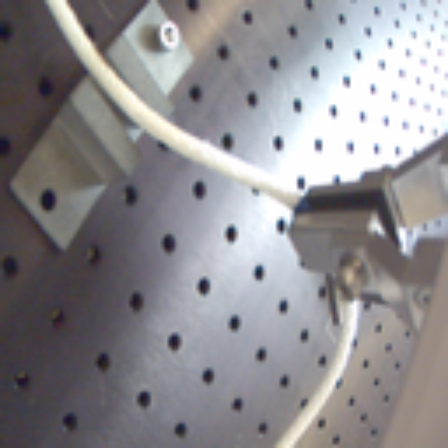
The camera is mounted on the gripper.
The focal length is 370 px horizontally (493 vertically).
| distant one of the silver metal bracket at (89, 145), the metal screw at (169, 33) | the metal screw |
